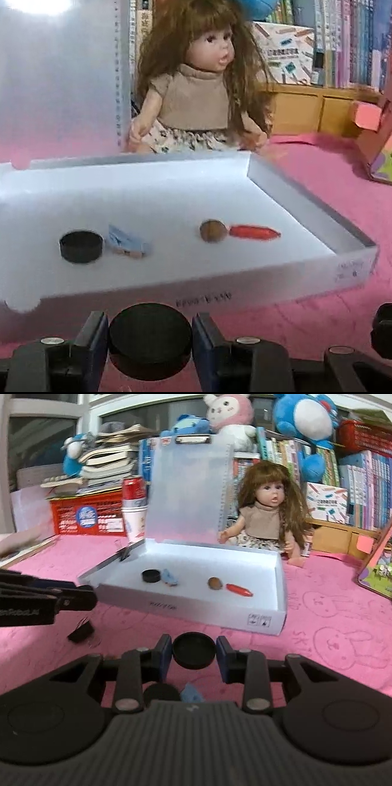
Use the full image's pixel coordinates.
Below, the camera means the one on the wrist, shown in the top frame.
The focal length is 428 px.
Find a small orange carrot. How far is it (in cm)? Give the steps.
Position in the image: (255, 232)
Opposite edges: (230, 230), (281, 235)
Apparent span = √((281 − 230)² + (235 − 230)²) = 51 px
Real span ≈ 4.7 cm
Depth = focal length × real span / apparent span = 428 × 4.7 / 51 = 39.4 cm
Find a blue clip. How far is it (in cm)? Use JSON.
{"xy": [127, 241], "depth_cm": 33.7}
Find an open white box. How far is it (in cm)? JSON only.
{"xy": [321, 285], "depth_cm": 29.6}
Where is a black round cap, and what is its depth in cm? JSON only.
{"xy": [150, 342], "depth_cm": 12.7}
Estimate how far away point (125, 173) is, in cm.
45.3
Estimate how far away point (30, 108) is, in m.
0.497
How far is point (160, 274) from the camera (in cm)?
31.6
